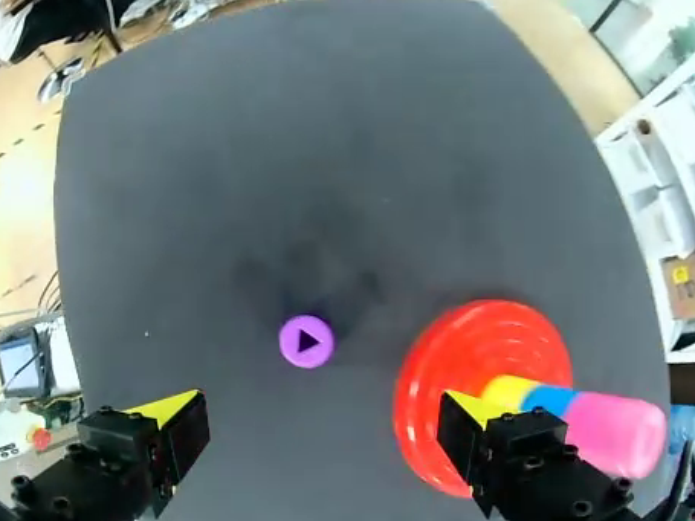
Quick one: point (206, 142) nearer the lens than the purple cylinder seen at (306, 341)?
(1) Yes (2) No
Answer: (2)
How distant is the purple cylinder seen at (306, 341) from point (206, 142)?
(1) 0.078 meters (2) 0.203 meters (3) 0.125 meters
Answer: (2)
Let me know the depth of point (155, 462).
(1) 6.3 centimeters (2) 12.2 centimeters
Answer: (1)
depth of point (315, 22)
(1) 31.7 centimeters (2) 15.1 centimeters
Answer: (1)
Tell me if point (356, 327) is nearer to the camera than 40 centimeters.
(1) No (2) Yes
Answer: (2)
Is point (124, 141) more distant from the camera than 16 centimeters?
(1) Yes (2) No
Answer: (1)
